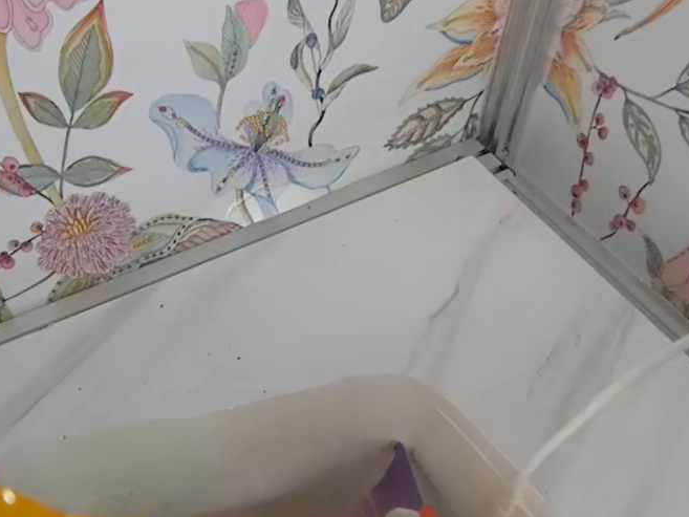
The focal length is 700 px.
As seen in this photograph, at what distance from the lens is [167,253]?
675mm

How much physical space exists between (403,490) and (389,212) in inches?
17.88

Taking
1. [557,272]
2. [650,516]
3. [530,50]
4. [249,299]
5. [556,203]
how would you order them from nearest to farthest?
[650,516] → [249,299] → [557,272] → [530,50] → [556,203]

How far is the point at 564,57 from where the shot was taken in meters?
0.737

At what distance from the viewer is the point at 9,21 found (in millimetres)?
474

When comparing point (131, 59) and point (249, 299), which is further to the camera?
point (249, 299)

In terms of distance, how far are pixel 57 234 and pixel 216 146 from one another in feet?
0.525

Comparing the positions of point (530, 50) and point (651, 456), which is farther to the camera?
point (530, 50)

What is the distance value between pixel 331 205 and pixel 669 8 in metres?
0.335

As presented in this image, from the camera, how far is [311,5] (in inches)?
24.01

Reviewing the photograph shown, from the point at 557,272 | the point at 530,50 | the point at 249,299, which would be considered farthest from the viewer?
the point at 530,50

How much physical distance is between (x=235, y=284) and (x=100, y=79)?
7.82 inches

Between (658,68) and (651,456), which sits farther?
(658,68)

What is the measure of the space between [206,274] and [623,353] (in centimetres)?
36.5

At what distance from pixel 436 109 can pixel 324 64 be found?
0.169 metres

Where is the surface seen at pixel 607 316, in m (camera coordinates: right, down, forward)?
(0.227, 0.048, 0.642)

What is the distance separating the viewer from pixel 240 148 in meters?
0.661

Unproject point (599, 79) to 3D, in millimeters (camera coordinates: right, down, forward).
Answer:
(241, -161, 710)

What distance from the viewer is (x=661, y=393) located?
591 mm

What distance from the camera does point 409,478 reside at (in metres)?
0.268

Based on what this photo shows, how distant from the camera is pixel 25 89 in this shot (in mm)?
507

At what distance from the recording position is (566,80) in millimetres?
743

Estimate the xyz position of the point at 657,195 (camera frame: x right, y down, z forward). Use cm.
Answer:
(29.1, -5.5, 69.8)
